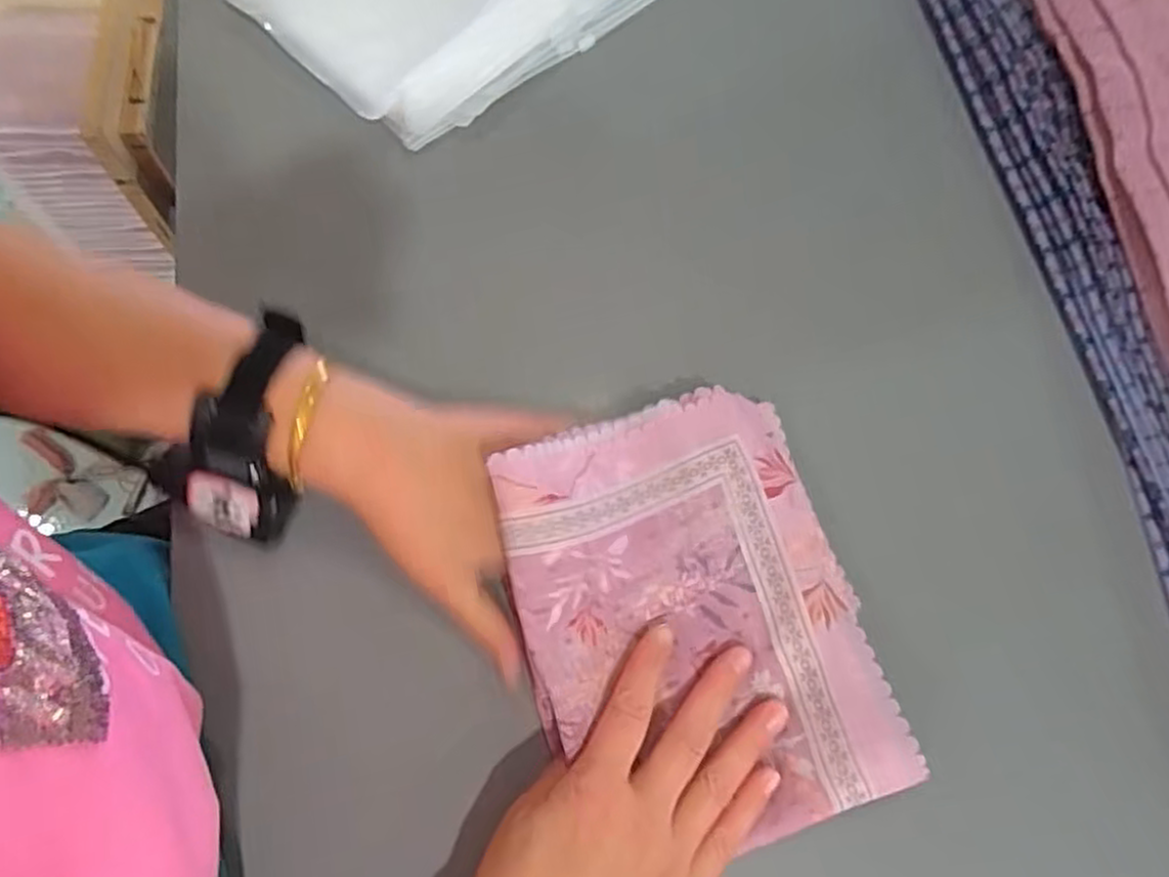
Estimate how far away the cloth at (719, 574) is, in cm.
34.8
